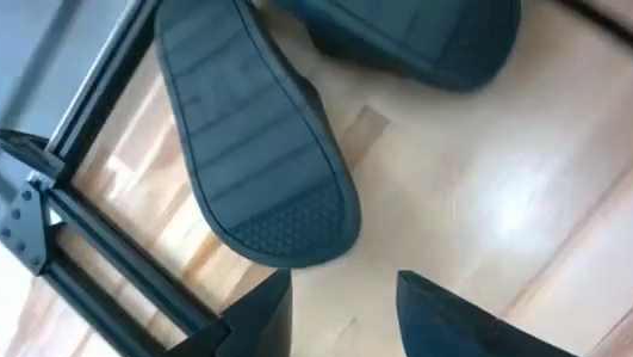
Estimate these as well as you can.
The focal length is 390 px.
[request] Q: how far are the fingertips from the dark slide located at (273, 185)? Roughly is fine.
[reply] Right now, the dark slide located at (273, 185) is 13 centimeters from the gripper tips.
